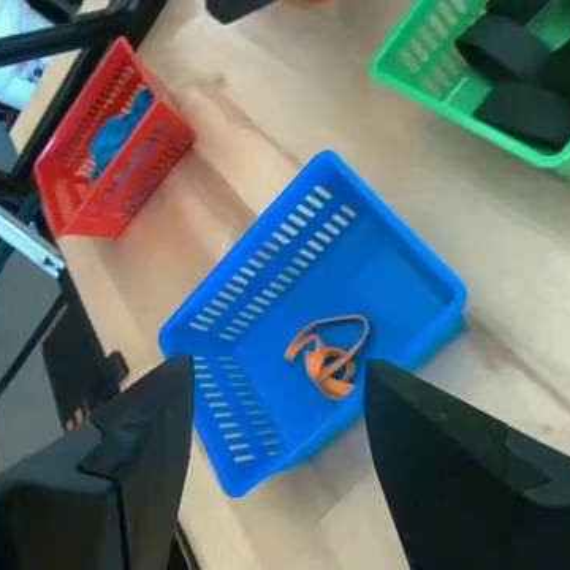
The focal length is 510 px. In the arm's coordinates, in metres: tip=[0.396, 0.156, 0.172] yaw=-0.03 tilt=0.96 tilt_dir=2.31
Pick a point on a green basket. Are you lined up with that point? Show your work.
Green basket: at (420, 65)
Where the gripper would land if lowered vertically: (533, 405)
Gap right in the picture ~ -0.021 m
Gap up in the picture ~ 0.174 m
Picture right, in the arm's axes = (cos(yaw), sin(yaw)) = (cos(-0.03), sin(-0.03)) = (1.000, -0.030)
Picture up, in the arm's axes = (-sin(yaw), cos(yaw)) = (0.030, 1.000)
Move = gap right * picture right + gap up * picture up = -0.021 * (1.000, -0.030) + 0.174 * (0.030, 1.000) = (-0.016, 0.175) m
New position = tip + move = (0.396, 0.156) + (-0.016, 0.175) = (0.380, 0.331) m
Distance to move = sqrt((-0.016)**2 + 0.175**2) = 0.176 m
Lined up (within 0.02 m)? 0.176 >= 0.02, so no
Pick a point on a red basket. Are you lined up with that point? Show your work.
Red basket: at (91, 206)
Where the gripper would land if lowered vertically: (533, 405)
Gap right in the picture ~ -0.290 m
Gap up in the picture ~ 0.168 m
Picture right, in the arm's axes = (cos(yaw), sin(yaw)) = (cos(-0.03), sin(-0.03)) = (1.000, -0.030)
Picture up, in the arm's axes = (-sin(yaw), cos(yaw)) = (0.030, 1.000)
Move = gap right * picture right + gap up * picture up = -0.290 * (1.000, -0.030) + 0.168 * (0.030, 1.000) = (-0.285, 0.177) m
New position = tip + move = (0.396, 0.156) + (-0.285, 0.177) = (0.111, 0.333) m
Distance to move = sqrt((-0.285)**2 + 0.177**2) = 0.335 m
Lined up (within 0.02 m)? 0.335 >= 0.02, so no
